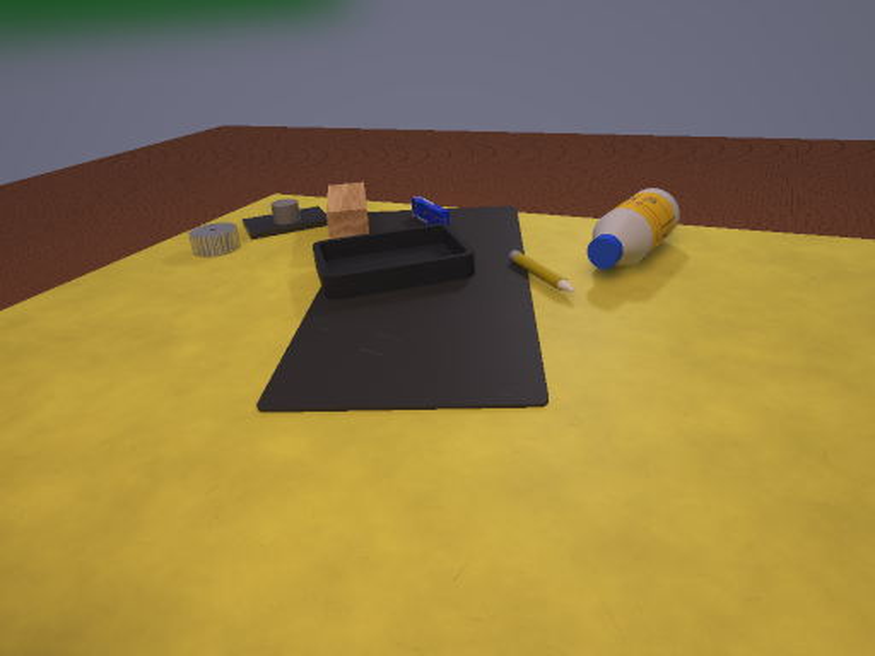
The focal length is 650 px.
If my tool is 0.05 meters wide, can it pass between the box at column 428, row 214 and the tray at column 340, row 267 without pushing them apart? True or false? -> False
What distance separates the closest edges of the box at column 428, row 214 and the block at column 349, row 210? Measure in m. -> 0.06
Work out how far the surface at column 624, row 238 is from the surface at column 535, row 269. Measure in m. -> 0.09
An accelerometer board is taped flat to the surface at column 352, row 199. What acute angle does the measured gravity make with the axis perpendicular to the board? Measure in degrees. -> 0
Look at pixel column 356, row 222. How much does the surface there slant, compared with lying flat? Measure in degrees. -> 90
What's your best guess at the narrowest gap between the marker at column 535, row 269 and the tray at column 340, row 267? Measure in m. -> 0.04
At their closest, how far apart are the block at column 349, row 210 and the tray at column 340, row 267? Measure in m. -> 0.03
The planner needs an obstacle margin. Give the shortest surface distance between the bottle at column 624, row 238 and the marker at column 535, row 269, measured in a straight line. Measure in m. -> 0.03
